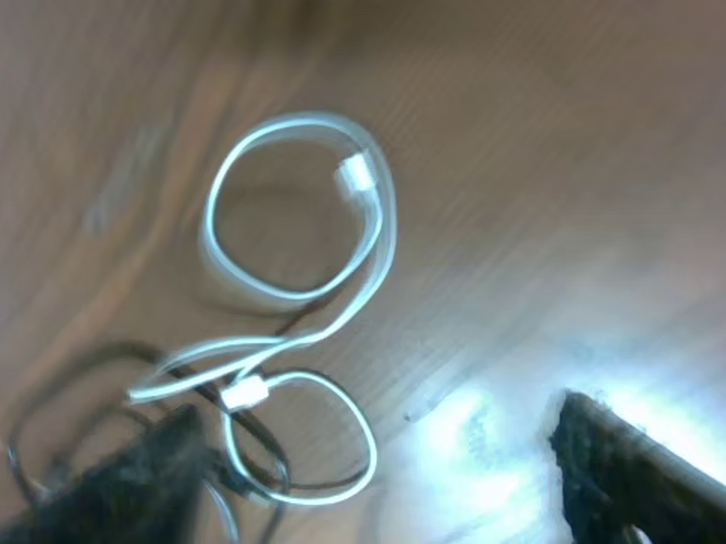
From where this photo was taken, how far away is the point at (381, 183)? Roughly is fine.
approximately 25 centimeters
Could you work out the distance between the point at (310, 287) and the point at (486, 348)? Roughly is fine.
approximately 10 centimeters
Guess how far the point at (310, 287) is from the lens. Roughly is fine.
approximately 26 centimeters
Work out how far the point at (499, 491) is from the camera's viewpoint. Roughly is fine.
approximately 27 centimeters
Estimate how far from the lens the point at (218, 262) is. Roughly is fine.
approximately 27 centimeters
